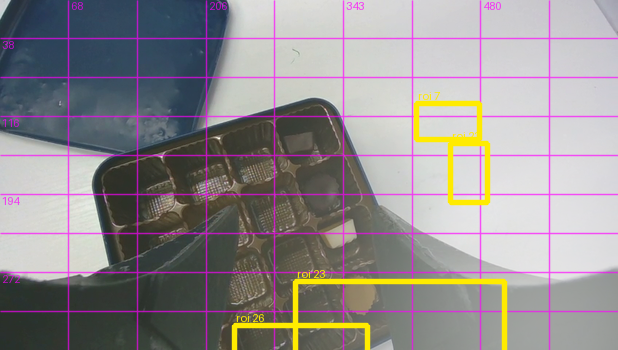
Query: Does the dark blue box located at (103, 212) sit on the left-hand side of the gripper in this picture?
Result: yes
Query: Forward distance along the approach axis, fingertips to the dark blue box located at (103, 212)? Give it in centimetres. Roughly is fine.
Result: 3 centimeters from the fingertips.
